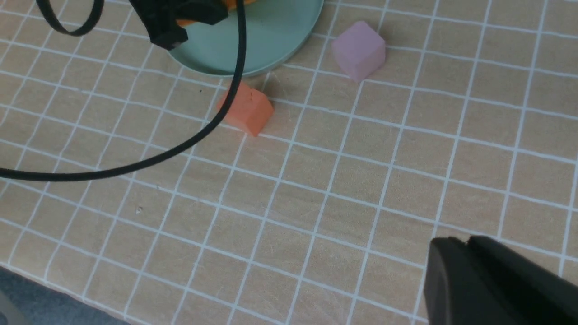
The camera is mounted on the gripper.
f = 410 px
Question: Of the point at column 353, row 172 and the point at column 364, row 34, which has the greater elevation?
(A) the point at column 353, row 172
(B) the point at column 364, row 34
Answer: B

